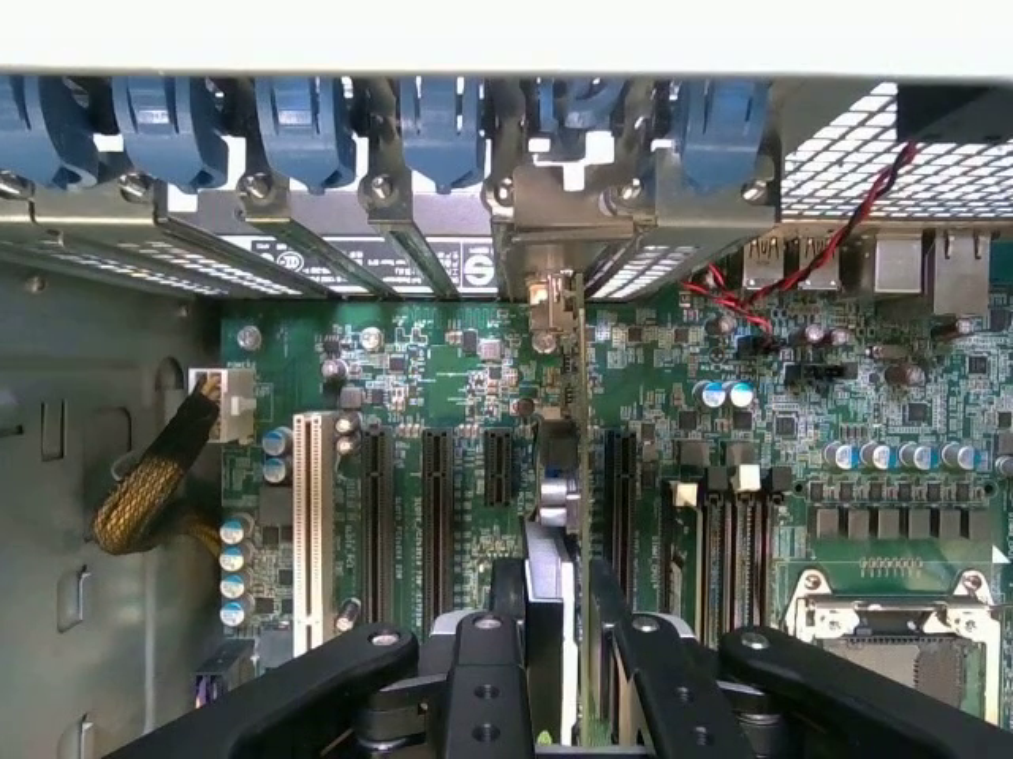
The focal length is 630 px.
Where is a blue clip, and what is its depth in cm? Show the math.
Location: (443, 127)
Edge pixels: (402, 135), (478, 133)
Span in the image = sqrt((478 - 402)^2 + (135 - 133)^2) = 76 px
Real span ≈ 1.1 cm
Distance = focal length * real span / span in the image = 630 * 1.1 / 76 = 9.1 cm
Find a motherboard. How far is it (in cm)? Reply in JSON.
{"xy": [792, 396], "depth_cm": 21.2}
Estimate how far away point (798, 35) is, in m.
0.060
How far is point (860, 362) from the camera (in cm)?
21.2
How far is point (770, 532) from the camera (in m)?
0.210
